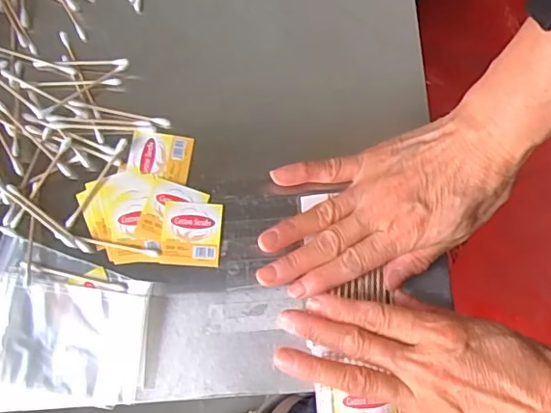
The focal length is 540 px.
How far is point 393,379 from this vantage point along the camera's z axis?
0.301 m

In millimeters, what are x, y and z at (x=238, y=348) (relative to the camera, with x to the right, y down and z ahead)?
(-25, 94, 354)

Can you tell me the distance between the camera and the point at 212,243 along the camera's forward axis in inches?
14.29

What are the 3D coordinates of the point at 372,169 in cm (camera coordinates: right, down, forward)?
(6.3, -2.4, 35.1)

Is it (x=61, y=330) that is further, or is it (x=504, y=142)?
(x=61, y=330)

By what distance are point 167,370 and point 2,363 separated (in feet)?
0.348

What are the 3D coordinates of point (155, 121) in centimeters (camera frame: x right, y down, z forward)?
(-8.4, -6.0, 37.6)

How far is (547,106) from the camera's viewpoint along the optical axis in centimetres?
29.3

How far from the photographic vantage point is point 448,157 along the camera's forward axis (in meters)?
0.329

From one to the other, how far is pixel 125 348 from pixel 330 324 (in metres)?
0.136

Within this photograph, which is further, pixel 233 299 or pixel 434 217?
pixel 233 299

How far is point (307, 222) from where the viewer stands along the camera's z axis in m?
0.349

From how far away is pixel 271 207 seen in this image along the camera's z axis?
37.3 centimetres

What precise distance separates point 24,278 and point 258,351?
16.2cm

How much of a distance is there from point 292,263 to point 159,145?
12.6 centimetres

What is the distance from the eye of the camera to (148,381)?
1.137 ft

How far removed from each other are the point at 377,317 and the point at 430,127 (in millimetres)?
128

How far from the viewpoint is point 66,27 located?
1.305ft

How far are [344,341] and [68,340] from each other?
0.183 m

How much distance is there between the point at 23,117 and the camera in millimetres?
379
